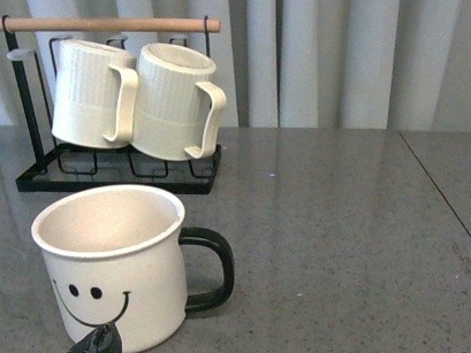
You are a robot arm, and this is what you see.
**Question:** Is this statement false or true: the cup is not to the right of the black handle?
**Answer:** true

**Question:** Viewing this photo the right way up, on which side of the cup does the black handle appear: left or right?
**Answer:** right

